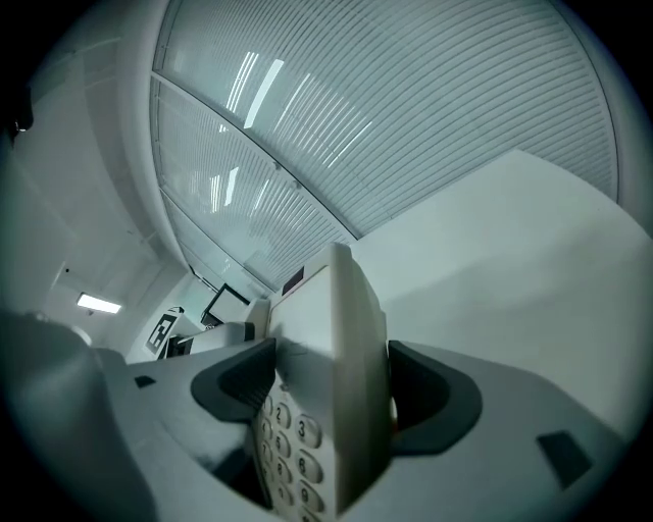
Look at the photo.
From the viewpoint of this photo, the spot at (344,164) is 47 centimeters away.
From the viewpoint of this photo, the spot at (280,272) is 114 centimeters away.
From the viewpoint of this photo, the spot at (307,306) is 10 centimeters away.
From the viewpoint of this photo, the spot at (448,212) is 31 centimeters away.
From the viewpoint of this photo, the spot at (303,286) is 10 centimeters away.
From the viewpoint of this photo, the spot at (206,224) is 109 centimeters away.
